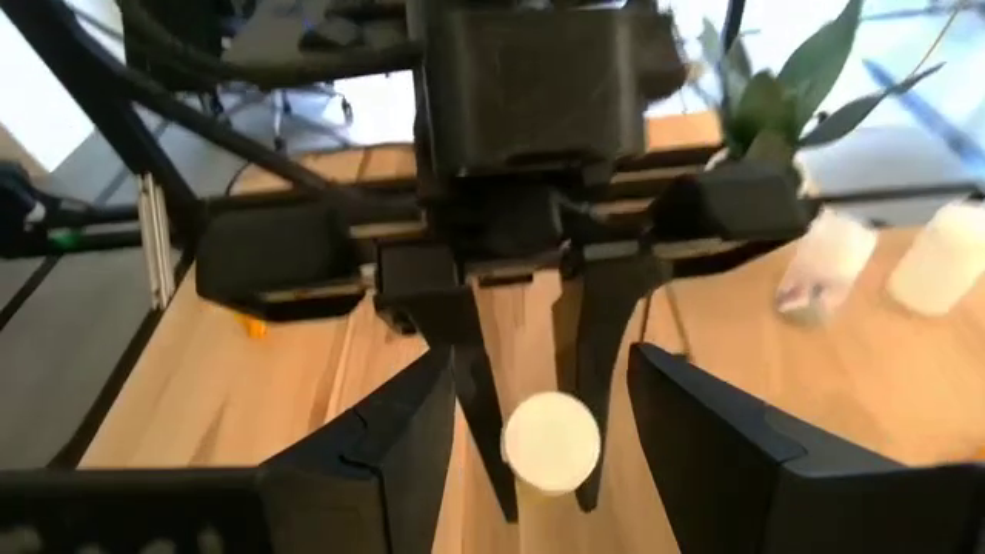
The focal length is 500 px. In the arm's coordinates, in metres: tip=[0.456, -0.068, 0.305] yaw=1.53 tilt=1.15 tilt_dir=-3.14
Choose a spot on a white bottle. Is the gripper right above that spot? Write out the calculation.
White bottle: at (939, 270)
Going straight down, the gripper lands at: (555, 439)
Offset right in the image ≈ 0.217 m
Offset up in the image ≈ 0.129 m
Image right, in the arm's axes = (cos(yaw), sin(yaw)) = (cos(1.53), sin(1.53)) = (0.041, 0.999)
Image up, in the arm's axes = (-sin(yaw), cos(yaw)) = (-0.999, 0.041)
Move = offset right × image right + offset up × image up = 0.217 × (0.041, 0.999) + 0.129 × (-0.999, 0.041) = (-0.120, 0.222) m
New position = tip + move = (0.456, -0.068) + (-0.120, 0.222) = (0.336, 0.154) m
Distance to move = √((-0.120)² + 0.222²) = 0.252 m
Lined up (within 0.02 m)? 0.252 ≥ 0.02, so no
